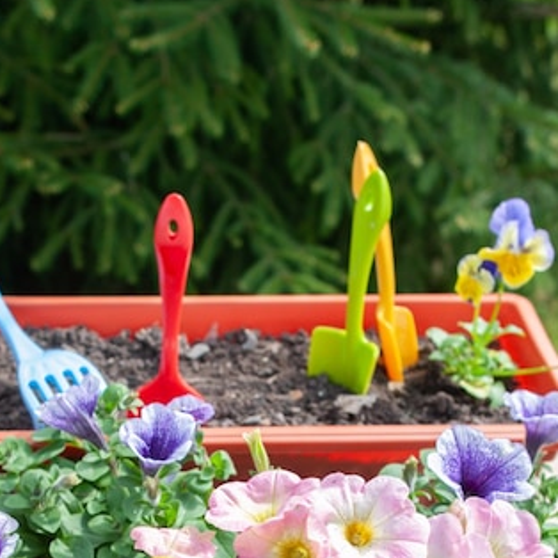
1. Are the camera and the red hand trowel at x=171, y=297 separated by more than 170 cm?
no
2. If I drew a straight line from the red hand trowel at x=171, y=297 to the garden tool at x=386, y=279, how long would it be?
roughly 17 cm
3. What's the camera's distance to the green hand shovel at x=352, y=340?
roughly 125 cm
